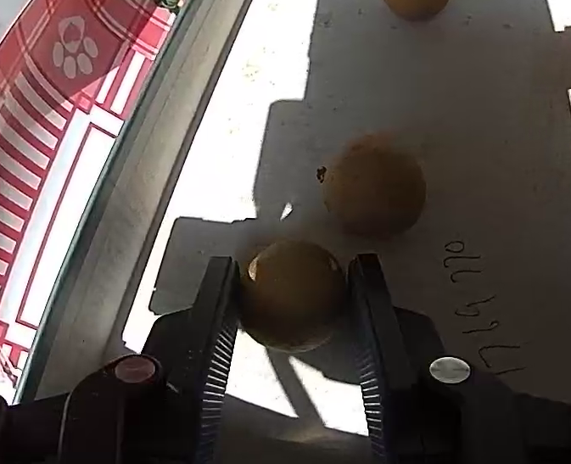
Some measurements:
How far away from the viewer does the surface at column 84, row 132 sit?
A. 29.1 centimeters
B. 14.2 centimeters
B.
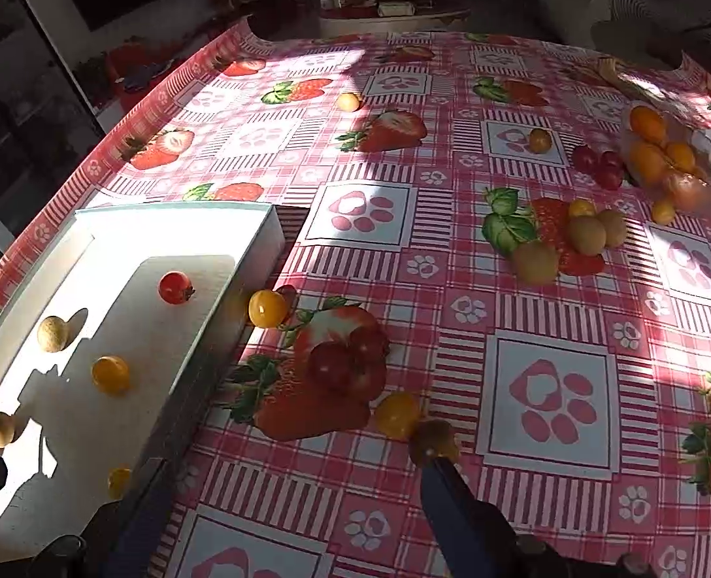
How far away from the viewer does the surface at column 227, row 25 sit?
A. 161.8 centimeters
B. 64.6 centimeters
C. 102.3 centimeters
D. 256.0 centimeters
D.
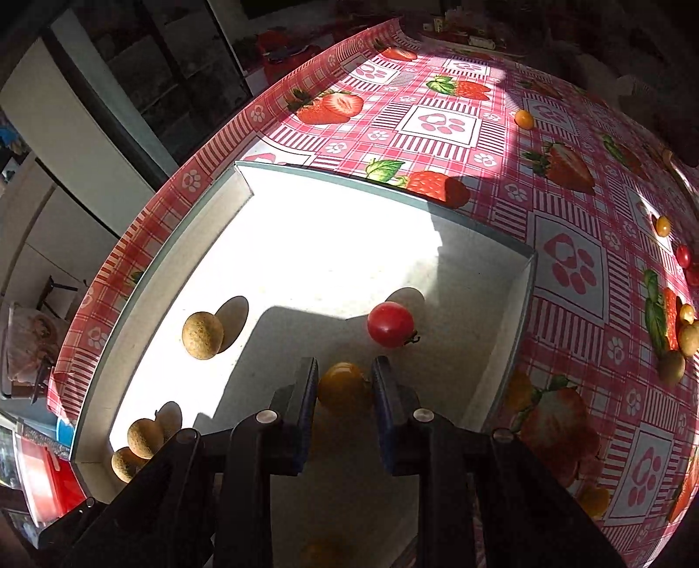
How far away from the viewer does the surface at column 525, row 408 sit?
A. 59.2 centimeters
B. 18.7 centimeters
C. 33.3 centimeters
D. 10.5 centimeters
D.
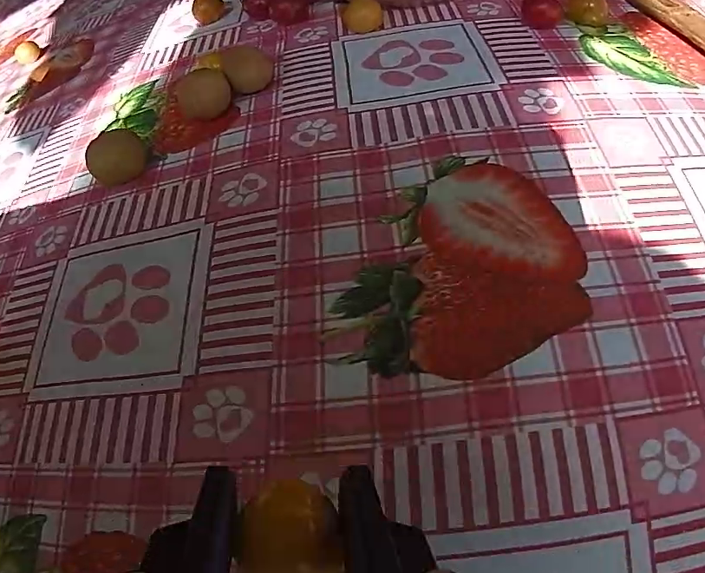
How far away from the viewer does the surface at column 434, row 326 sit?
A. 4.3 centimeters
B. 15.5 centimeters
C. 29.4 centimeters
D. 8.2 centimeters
B.
